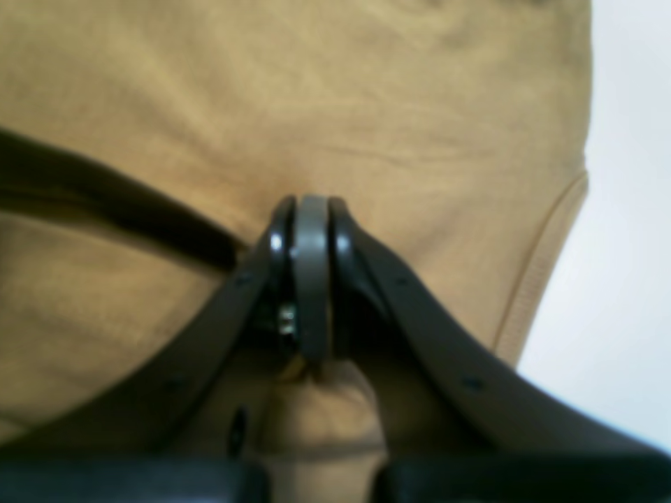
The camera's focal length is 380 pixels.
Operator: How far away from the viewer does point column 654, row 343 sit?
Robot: 16.9 centimetres.
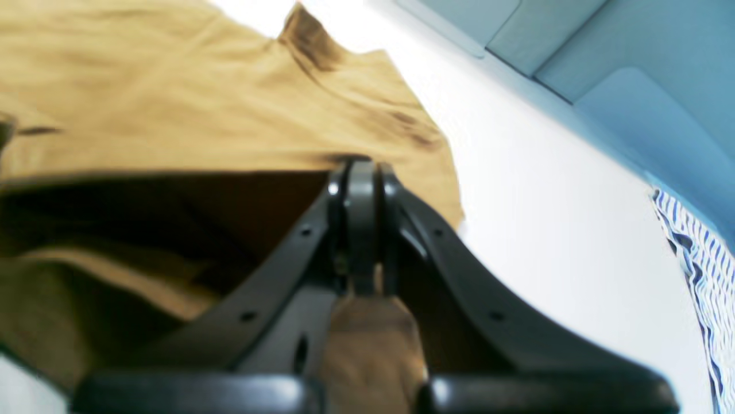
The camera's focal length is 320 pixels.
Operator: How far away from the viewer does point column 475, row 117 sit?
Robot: 39.9 centimetres.
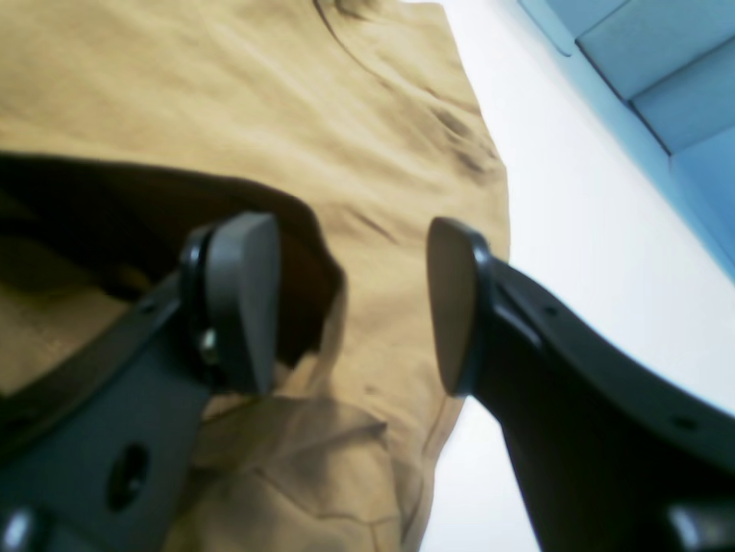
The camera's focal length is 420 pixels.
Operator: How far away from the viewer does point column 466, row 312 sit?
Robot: 9.0 centimetres.
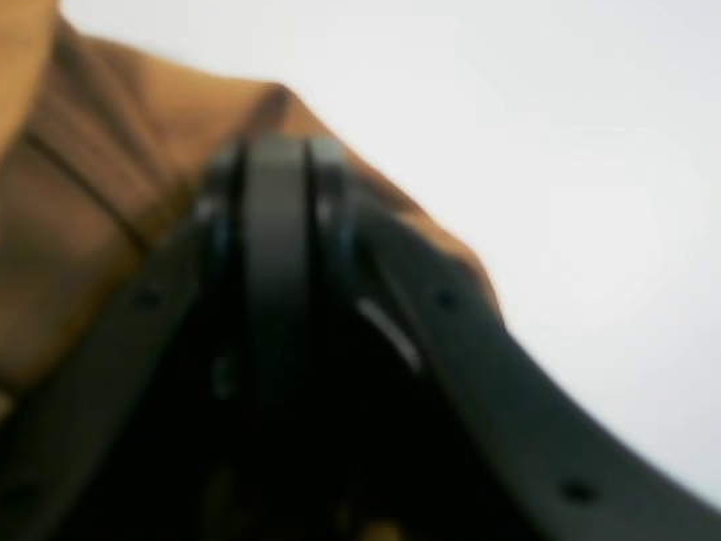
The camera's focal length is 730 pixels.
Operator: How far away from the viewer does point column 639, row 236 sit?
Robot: 16.0 centimetres.
